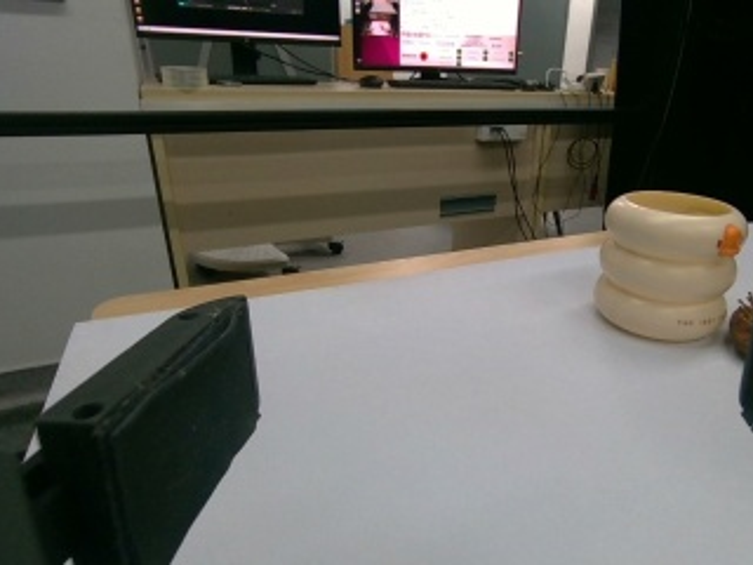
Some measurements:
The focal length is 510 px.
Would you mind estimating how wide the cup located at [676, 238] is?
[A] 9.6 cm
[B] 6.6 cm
[A]
